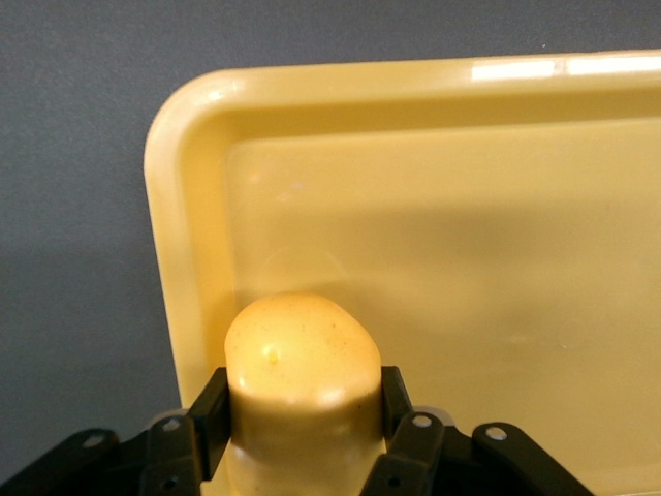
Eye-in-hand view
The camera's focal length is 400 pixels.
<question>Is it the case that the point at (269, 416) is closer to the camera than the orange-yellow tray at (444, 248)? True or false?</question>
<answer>true</answer>
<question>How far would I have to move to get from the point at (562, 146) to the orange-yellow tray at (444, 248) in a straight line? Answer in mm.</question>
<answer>They're about 74 millimetres apart.</answer>
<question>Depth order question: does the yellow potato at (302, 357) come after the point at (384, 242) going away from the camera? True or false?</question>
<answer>false</answer>
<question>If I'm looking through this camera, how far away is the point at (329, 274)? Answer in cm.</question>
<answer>Around 19.6 centimetres.</answer>
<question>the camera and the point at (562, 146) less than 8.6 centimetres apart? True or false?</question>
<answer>false</answer>
